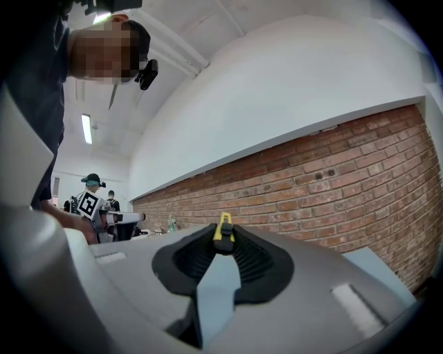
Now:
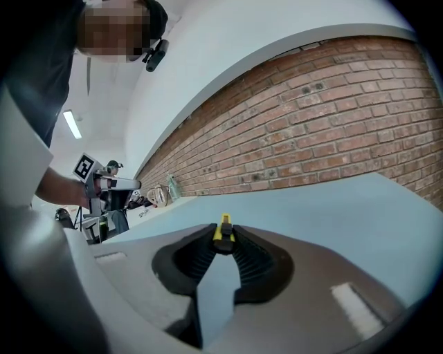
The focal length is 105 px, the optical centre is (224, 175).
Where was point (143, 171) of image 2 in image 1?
[143, 199]
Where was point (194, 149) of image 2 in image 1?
[203, 204]
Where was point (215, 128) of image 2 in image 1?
[228, 192]
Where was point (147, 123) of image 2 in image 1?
[159, 160]
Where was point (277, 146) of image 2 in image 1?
[285, 224]
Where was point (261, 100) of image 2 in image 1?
[276, 179]
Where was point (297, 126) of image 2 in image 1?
[305, 210]
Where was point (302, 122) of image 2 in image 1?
[310, 206]
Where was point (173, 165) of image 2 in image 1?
[177, 209]
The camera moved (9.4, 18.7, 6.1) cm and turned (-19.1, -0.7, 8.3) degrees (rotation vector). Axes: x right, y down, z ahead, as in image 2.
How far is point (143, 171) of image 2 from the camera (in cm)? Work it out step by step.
In image 1: (143, 199)
Lens distortion: too large to triangulate
Depth by eye ~ 203.4 cm
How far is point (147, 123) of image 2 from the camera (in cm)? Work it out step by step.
In image 1: (159, 160)
Lens distortion: too large to triangulate
Depth by eye ~ 105.7 cm
